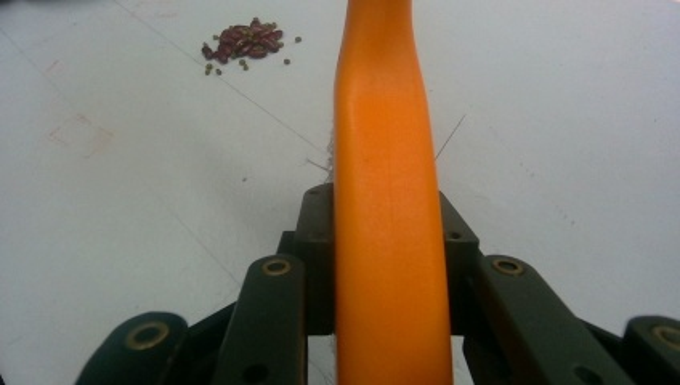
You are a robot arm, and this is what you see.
| the handle seen at [382, 121] camera range | 0.084m |
| sensor-to-spot at pixel [605, 313] distance | 0.171m |
| depth reading for the spot at pixel [31, 151] | 0.241m |
| the spot at pixel [268, 16]-the spot at pixel [292, 137] closer to camera | the spot at pixel [292, 137] |
